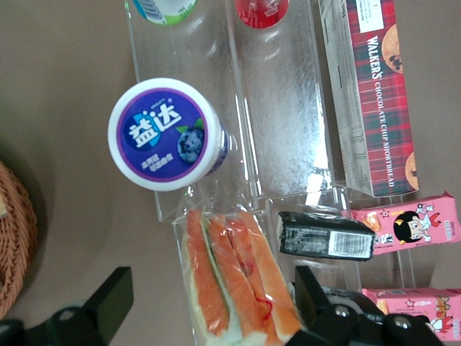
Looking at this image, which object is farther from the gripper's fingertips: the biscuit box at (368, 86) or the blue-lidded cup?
biscuit box

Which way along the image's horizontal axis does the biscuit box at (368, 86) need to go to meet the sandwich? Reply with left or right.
left

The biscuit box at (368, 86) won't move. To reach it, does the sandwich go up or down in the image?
up

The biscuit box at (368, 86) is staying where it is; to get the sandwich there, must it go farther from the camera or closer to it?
farther

